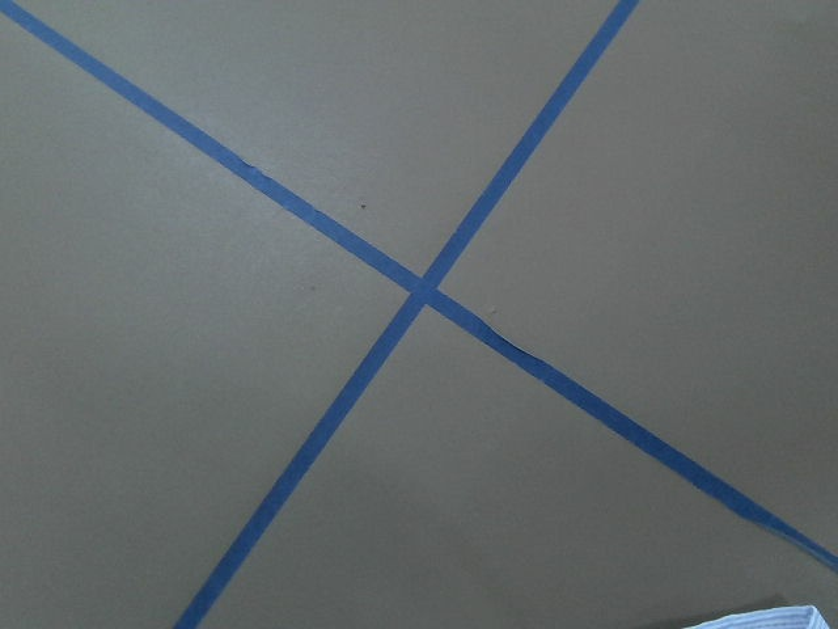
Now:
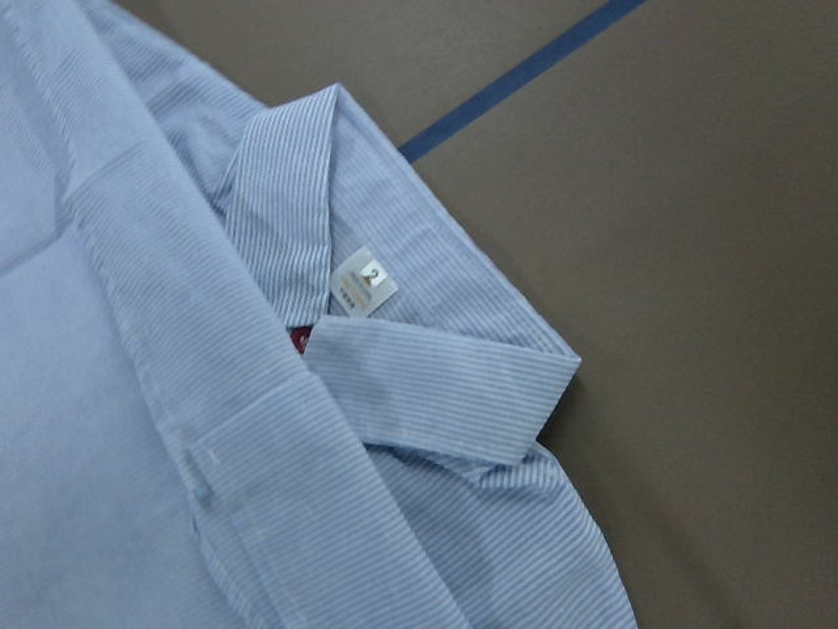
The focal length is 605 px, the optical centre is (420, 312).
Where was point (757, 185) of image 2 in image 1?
[443, 598]
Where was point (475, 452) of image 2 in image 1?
out of view
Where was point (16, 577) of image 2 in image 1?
out of view
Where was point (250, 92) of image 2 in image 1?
out of view
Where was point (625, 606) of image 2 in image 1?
out of view
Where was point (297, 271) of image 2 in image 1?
out of view
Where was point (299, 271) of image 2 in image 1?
out of view
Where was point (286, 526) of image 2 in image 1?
out of view
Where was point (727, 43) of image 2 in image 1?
[386, 479]
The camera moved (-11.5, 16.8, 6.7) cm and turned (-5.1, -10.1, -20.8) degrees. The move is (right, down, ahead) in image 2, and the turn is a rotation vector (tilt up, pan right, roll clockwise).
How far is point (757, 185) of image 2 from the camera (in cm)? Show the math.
Match in image 1: (443, 598)
Lens distortion: small
Without the rotation = (443, 598) rotated by (5.1, 10.1, 20.8) degrees = (455, 546)
Disparity in y = 546 - 185 = 361 px
Pixels from centre = 546 - 312 = 234 px
Depth = (focal length * move down - pixels from centre * move ahead) / disparity = (605 * 16.8 - 234 * 6.7) / 361 = (10164 - 1567.8) / 361 = 8596.2 / 361 = 23.8 cm
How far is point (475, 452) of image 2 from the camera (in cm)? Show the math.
Match in image 1: out of view, so can't triangulate
Estimated depth ≈ 22.6 cm
